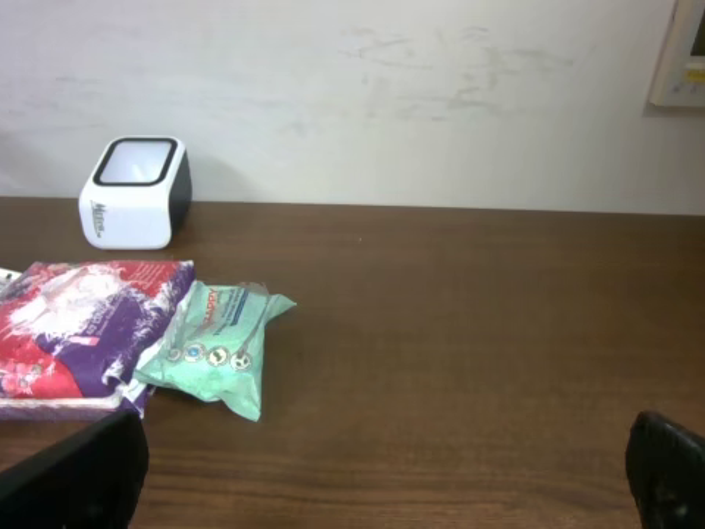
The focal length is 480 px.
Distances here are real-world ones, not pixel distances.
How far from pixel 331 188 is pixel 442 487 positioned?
42.6cm

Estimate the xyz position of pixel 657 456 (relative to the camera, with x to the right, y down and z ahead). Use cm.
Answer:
(5.4, 3.4, 8.1)

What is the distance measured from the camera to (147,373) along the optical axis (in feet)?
1.00

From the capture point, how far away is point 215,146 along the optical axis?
0.60 meters

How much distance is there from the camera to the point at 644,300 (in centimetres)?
43.6

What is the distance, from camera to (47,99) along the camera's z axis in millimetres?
585

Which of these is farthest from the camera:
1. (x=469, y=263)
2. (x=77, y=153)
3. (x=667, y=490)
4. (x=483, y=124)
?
(x=77, y=153)

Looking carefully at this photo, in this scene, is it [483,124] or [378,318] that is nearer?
[378,318]

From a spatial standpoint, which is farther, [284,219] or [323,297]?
[284,219]

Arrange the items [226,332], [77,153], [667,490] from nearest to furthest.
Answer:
[667,490] < [226,332] < [77,153]

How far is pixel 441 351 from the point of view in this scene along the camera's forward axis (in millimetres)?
373

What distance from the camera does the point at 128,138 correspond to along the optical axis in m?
0.56

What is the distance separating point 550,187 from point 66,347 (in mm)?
551

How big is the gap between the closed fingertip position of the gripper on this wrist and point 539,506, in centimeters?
21.7

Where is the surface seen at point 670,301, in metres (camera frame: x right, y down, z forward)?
(0.303, 0.036, 0.434)

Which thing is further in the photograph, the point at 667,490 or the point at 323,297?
the point at 323,297

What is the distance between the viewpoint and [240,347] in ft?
1.04

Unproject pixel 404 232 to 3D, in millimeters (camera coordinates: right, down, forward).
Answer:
(62, -37, 559)

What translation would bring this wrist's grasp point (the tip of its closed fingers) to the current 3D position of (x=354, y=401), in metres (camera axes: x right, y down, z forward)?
(-0.004, 0.060, 0.234)

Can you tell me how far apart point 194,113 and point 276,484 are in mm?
460

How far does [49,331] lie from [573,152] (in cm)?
57.0

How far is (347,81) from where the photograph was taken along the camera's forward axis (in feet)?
1.81

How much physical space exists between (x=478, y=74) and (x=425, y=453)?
16.92 inches

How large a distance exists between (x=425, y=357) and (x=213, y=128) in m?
0.40

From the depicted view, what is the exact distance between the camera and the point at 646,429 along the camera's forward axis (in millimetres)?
85

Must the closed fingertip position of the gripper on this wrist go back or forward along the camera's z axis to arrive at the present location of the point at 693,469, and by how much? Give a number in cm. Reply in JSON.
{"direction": "back", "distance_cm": 2.4}

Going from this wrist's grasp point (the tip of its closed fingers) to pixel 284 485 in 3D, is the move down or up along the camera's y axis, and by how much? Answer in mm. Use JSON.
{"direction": "down", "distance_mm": 91}
